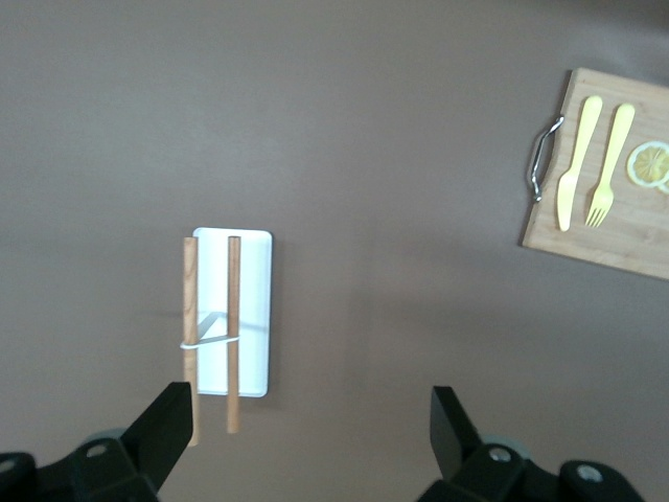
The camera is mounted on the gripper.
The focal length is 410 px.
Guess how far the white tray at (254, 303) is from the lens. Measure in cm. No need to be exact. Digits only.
57
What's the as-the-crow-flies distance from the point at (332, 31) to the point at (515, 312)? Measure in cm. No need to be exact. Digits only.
46
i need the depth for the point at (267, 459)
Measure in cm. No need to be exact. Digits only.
60
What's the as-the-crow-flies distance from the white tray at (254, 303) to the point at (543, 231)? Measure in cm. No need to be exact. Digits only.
41
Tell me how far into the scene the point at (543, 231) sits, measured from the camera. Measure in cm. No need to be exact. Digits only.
55
